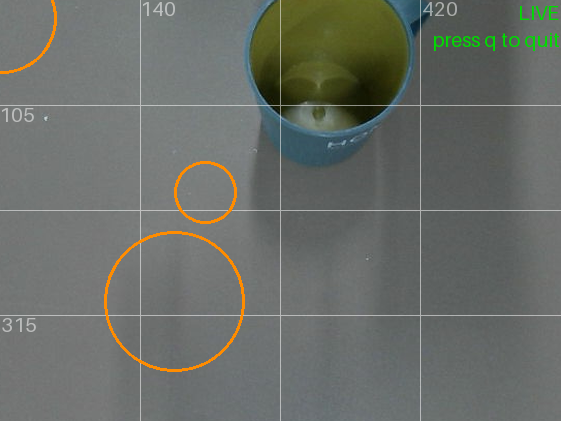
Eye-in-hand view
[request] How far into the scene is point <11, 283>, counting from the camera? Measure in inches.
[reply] 12.7 inches
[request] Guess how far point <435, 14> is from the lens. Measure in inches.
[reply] 13.2 inches
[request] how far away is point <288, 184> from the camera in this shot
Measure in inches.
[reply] 12.8 inches
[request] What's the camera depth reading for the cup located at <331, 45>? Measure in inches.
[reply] 12.2 inches
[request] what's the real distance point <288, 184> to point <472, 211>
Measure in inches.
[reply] 4.9 inches
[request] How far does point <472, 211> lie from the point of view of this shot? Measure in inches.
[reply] 12.6 inches
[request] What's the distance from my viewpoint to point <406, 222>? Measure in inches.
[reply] 12.6 inches
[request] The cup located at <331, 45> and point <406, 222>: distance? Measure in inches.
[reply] 5.0 inches
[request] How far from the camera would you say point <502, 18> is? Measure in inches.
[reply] 13.1 inches
